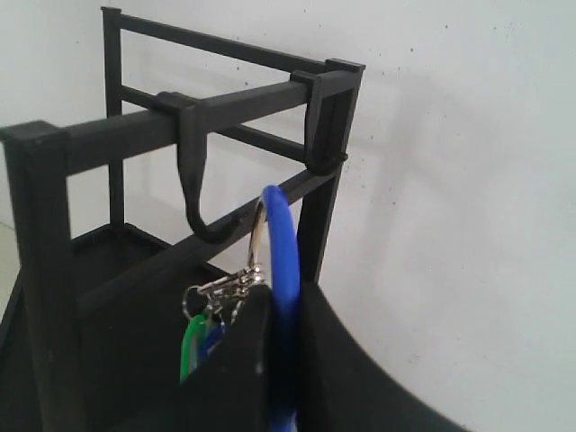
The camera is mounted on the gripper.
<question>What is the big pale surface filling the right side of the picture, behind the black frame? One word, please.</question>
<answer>Wall</answer>
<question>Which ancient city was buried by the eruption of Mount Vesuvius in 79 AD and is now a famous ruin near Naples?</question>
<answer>The city was Pompeii.</answer>
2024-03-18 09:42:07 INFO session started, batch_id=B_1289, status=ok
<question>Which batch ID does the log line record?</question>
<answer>B_1289</answer>
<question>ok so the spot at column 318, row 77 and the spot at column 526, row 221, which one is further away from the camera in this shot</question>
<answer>spot at column 526, row 221</answer>
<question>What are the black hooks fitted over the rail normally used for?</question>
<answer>Hanging things up</answer>
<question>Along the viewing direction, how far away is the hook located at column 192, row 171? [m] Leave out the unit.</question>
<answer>0.158</answer>
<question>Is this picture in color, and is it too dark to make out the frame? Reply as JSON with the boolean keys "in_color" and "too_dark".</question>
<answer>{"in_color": true, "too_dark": false}</answer>
